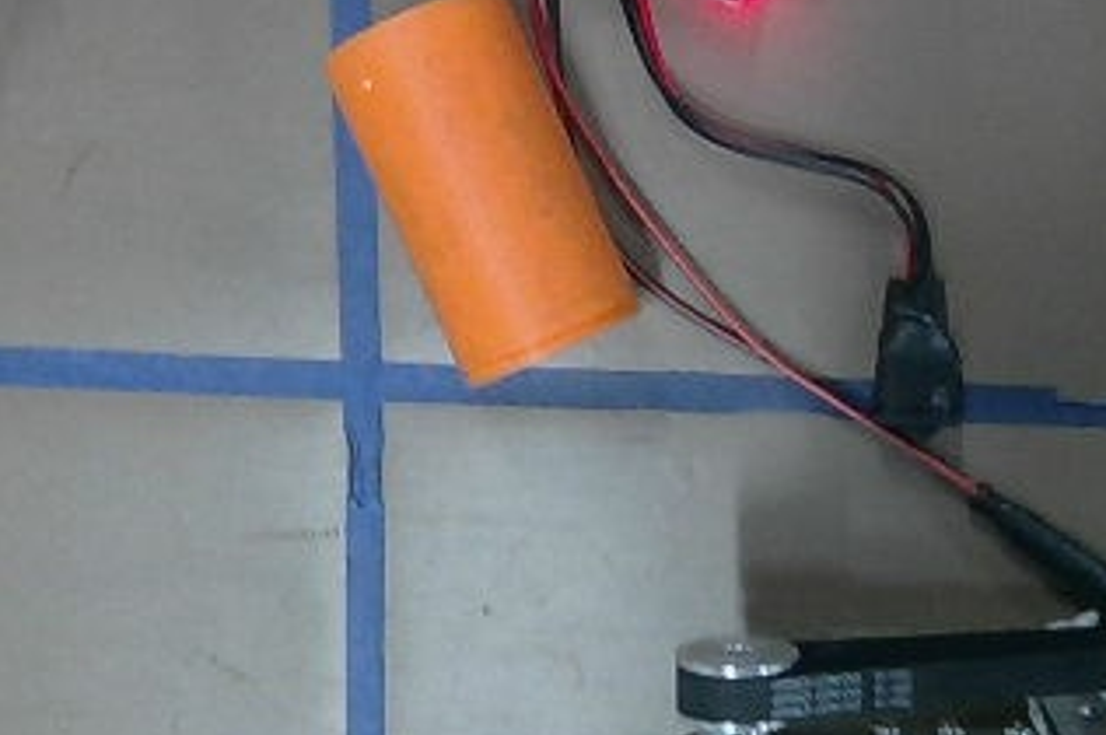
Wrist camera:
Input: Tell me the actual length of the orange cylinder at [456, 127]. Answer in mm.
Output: That's around 80 mm.
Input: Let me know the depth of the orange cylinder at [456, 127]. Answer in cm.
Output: Somewhere near 36.0 cm.
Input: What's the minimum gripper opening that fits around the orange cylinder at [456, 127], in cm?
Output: 4.3 cm, roughly.
